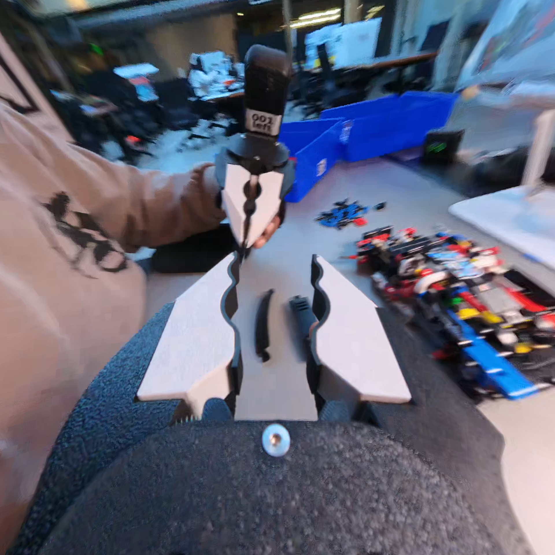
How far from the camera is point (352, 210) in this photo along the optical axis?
44.3 cm

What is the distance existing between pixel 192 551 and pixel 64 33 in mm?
7544

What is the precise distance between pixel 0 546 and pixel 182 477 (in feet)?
0.753

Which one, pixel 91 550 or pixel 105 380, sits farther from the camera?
pixel 105 380

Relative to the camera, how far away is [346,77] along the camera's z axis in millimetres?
2895

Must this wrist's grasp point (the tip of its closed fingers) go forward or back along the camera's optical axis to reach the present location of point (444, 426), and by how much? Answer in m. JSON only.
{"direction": "back", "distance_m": 0.097}

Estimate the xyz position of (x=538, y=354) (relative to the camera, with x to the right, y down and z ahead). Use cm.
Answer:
(18.4, 5.4, 16.4)

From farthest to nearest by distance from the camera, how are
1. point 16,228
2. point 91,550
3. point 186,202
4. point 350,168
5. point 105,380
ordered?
point 350,168, point 186,202, point 16,228, point 105,380, point 91,550

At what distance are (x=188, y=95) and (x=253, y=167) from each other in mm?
4524

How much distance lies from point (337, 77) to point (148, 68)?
4.014 m

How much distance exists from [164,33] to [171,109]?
2633 mm

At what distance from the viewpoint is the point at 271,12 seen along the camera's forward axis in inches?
195.28

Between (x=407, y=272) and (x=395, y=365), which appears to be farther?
(x=407, y=272)

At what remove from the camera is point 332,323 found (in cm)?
8.4

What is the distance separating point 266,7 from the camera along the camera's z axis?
4923 mm

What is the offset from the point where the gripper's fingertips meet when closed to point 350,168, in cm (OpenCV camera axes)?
(19.2, -27.4, 46.2)

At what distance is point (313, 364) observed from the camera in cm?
7.4

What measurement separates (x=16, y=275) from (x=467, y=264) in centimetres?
39.5

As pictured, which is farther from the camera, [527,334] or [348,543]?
[527,334]

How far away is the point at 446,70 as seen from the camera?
14.208 feet

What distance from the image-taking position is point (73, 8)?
4.284 m

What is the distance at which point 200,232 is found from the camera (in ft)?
1.428

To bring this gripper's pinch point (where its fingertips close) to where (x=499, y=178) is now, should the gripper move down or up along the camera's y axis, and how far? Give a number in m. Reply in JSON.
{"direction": "up", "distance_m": 0.170}

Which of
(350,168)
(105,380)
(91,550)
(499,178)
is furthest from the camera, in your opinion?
(350,168)

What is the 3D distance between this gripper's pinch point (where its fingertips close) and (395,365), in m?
0.099

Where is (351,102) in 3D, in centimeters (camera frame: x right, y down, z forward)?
(100.0, -234.7, 312.8)

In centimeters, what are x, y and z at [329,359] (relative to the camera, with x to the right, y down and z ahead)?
(1.6, 2.5, 7.2)
